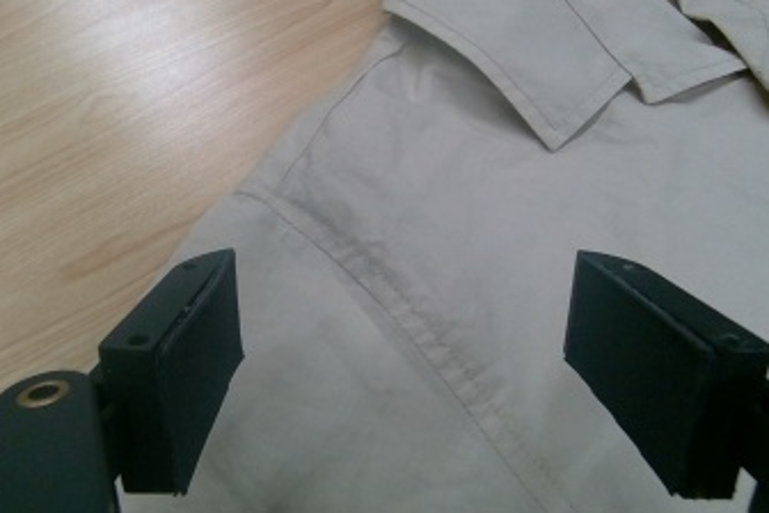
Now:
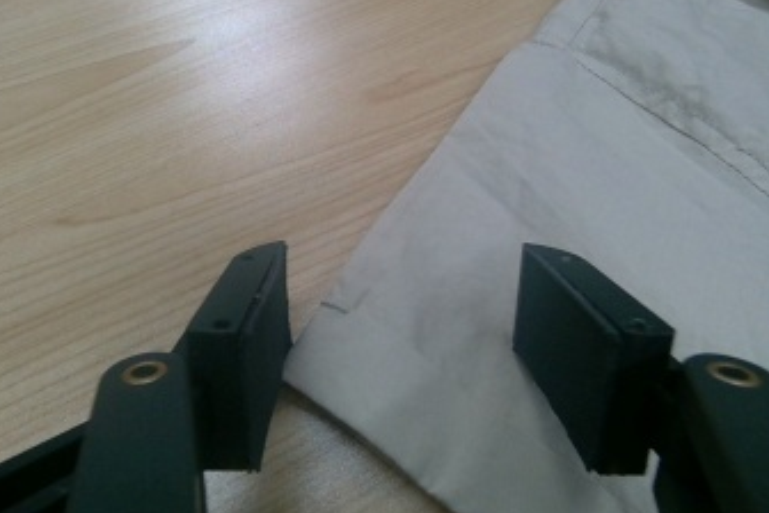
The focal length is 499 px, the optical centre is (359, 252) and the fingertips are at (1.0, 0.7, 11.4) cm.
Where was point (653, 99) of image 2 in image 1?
[344, 254]
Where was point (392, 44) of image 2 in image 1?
[105, 201]
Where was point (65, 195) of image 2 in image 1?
out of view
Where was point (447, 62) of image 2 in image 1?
[156, 220]
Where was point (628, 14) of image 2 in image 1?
[327, 158]
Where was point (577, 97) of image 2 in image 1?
[271, 259]
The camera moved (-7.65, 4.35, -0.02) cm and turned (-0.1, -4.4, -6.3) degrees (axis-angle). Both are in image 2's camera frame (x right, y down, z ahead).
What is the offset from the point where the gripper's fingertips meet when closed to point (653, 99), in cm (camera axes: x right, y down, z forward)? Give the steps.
Same point in image 1: (344, 254)
Lens distortion: small
With the camera's turn undone = (344, 254) rotated by (0.1, 4.4, 6.3) degrees = (382, 254)
Parallax in x = 382 - 653 = -271 px
Pixels from centre = 382 - 359 = 23 px
Depth = (focal length * move right - pixels from centre * move ahead) / parallax = (499 * (-7.65) - 23 * (-0.02)) / (-271) = (-3817.35 - (-0.46)) / (-271) = -3816.89 / (-271) = 14.1 cm
Right of the camera = (x - centre x) * depth / focal length = (653 - 359) * 14.1 / 499 = 8.3 cm
Down from the camera = (y - centre y) * depth / focal length = (99 - 252) * 14.1 / 499 = -4.3 cm
Offset = (right, down, depth) - fingertips = (8.3, -4.3, 14.1) - (1.0, 0.7, 11.4) = (7.3, -5.0, 2.7) cm
Would the fingertips close on that exact spot? no
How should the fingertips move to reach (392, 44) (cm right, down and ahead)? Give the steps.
Same point in image 1: (105, 201)
Lens distortion: small
With the camera's turn undone = (105, 201) rotated by (0.1, 4.4, 6.3) degrees = (158, 177)
Parallax in x = 158 - 392 = -234 px
Pixels from centre = 158 - 359 = -201 px
Depth = (focal length * move right - pixels from centre * move ahead) / parallax = (499 * (-7.65) - (-201) * (-0.02)) / (-234) = (-3817.35 - 4.02) / (-234) = -3821.37 / (-234) = 16.3 cm
Right of the camera = (x - centre x) * depth / focal length = (392 - 359) * 16.3 / 499 = 1.1 cm
Down from the camera = (y - centre y) * depth / focal length = (44 - 252) * 16.3 / 499 = -6.8 cm
Offset = (right, down, depth) - fingertips = (1.1, -6.8, 16.3) - (1.0, 0.7, 11.4) = (0.1, -7.5, 4.9) cm
Would the fingertips close on that exact spot? no
